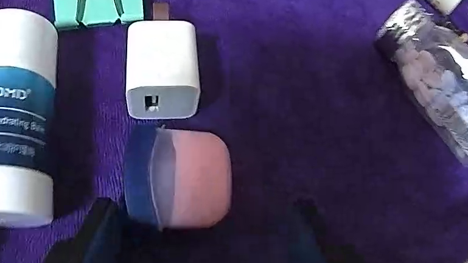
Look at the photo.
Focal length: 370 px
### Assuming grippers parked at each side edge of the image and the closer one picks things up, will the right gripper pick up the white charger?
no

### Sweeping sideways from the photo's centre, which direction gets you to the white charger before you hit the edge, right or left?
left

